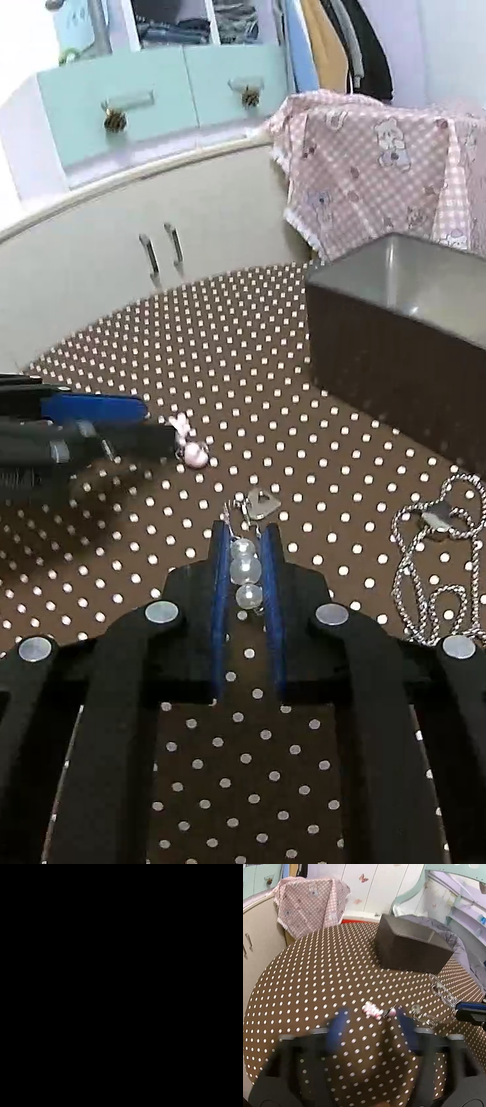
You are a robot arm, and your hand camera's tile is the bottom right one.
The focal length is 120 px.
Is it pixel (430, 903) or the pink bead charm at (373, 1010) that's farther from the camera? pixel (430, 903)
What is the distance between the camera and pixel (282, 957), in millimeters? 159
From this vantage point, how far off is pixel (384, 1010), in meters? 0.140
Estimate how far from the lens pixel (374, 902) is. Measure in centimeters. 127.5
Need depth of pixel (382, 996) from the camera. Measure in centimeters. 15.4
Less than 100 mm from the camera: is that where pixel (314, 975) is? No
